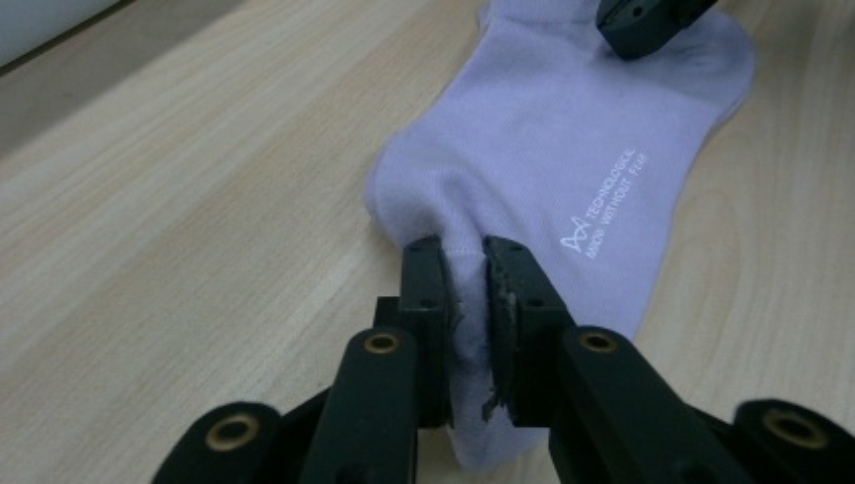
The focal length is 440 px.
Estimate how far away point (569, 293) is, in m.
0.100
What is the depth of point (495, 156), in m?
0.126
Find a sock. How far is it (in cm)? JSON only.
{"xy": [541, 160], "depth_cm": 12.7}
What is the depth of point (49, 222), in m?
0.120
